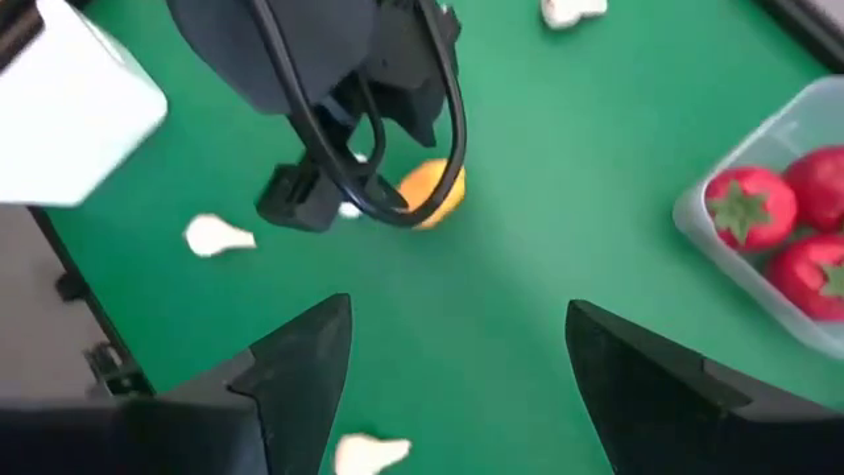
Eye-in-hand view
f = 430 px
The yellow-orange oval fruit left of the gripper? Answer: Yes
